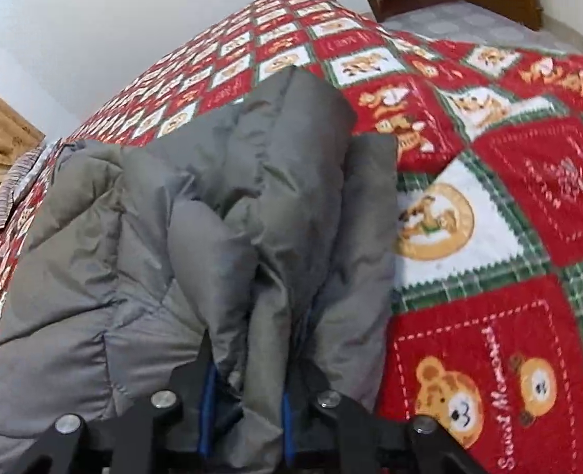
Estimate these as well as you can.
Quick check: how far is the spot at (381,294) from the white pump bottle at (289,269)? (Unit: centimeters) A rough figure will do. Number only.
White pump bottle not found.

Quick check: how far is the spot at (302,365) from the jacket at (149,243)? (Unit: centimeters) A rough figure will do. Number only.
8

